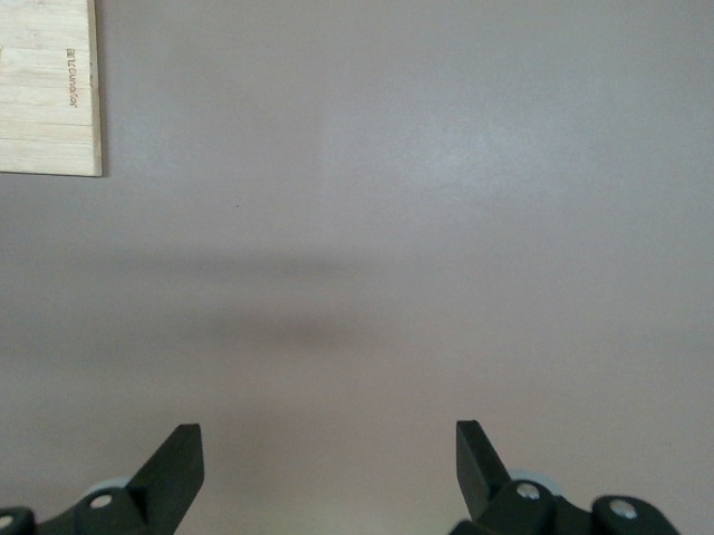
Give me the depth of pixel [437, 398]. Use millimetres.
599 millimetres.
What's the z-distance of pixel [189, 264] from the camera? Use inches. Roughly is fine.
23 inches.
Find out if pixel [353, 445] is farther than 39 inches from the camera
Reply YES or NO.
NO.
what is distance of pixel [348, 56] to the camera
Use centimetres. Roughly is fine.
53 centimetres.
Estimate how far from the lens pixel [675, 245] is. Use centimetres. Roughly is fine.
55 centimetres.
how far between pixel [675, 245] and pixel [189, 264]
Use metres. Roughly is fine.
0.64 metres.
